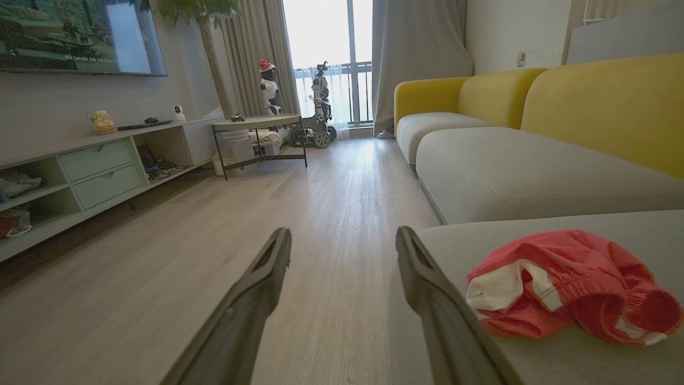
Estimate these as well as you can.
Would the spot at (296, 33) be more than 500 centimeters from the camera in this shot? No
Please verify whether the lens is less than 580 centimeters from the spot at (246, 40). Yes
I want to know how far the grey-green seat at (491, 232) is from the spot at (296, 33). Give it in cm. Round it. 364 centimeters
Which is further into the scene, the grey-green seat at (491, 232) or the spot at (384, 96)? The spot at (384, 96)
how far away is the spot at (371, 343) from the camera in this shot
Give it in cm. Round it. 68 centimeters
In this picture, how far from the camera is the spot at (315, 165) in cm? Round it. 238 centimeters
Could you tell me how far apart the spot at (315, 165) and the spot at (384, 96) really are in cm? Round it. 136 centimeters
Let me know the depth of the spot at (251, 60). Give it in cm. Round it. 324 centimeters
